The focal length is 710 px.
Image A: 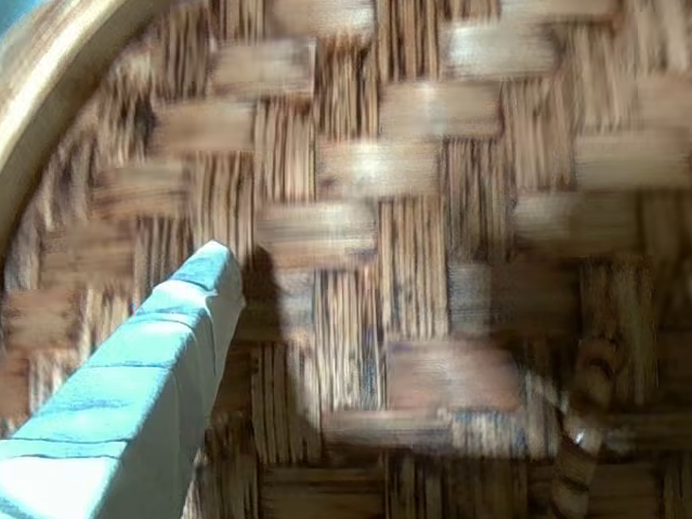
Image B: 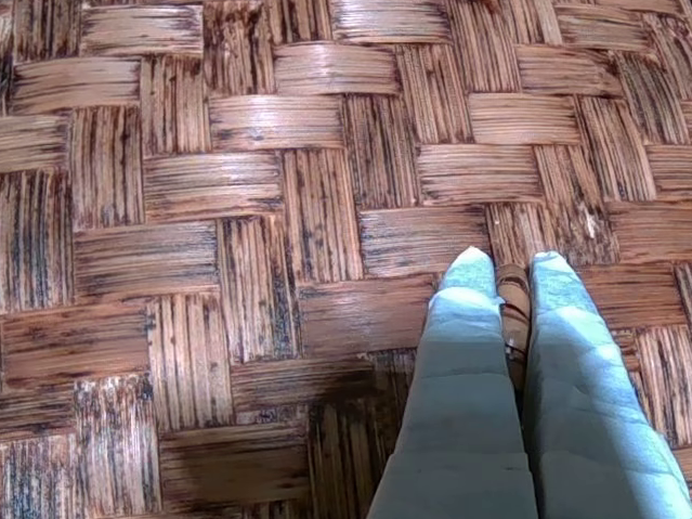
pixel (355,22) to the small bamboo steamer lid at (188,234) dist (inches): 2.4
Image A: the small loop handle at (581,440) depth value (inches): 4.9
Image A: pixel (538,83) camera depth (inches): 5.6
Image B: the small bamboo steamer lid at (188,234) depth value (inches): 5.6
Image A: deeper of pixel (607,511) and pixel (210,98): pixel (210,98)
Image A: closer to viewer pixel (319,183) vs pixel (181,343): pixel (181,343)
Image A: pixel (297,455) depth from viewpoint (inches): 5.3
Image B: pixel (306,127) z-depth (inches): 6.0
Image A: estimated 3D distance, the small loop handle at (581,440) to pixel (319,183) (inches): 2.8
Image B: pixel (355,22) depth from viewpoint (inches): 6.3
